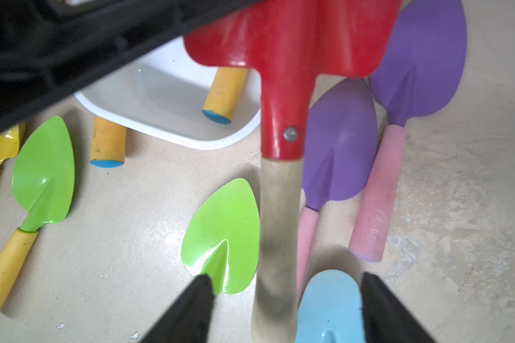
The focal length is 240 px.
[request] Which side would I find the purple shovel seen at (415, 79) on relative to my fingers, left or right? Use a full sentence.
[reply] In the photo, the purple shovel seen at (415, 79) is found to the right of the gripper.
[request] The gripper tips — how far from the red shovel seen at (319, 30)? Use a full sentence.
[reply] Measured at the fingertips, my distance to the red shovel seen at (319, 30) is 0.096 m.
[request] Ignoring left-right and up-down, how far ahead of the fingers along the gripper's axis is the purple shovel seen at (415, 79)? Use a full sentence.
[reply] Along where the gripper points, the separation between its tips and the purple shovel seen at (415, 79) is 0.160 m.
